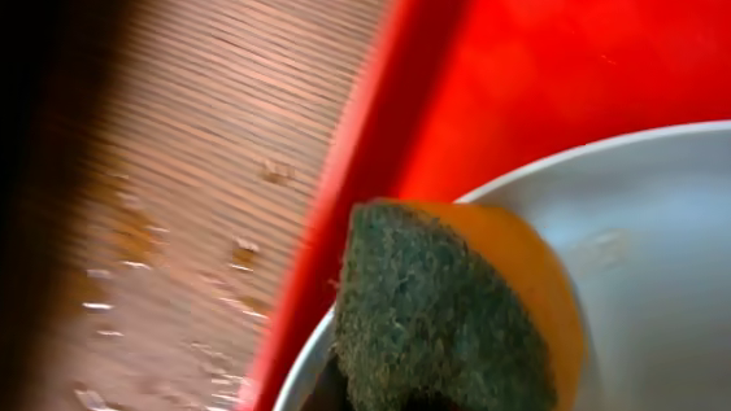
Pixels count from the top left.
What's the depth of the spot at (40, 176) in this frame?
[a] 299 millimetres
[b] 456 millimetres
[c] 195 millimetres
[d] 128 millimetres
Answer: [d]
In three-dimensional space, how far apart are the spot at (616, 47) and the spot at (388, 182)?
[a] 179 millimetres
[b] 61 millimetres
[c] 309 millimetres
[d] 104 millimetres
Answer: [b]
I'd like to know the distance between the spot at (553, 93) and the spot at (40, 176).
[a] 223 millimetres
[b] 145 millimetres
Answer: [b]
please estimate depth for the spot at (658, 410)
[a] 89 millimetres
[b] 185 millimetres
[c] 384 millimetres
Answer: [a]
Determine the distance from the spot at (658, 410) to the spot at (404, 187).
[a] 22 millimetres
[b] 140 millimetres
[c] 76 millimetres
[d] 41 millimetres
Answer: [c]
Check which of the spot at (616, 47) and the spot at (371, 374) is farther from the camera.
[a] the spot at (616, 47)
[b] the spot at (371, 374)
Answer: [a]
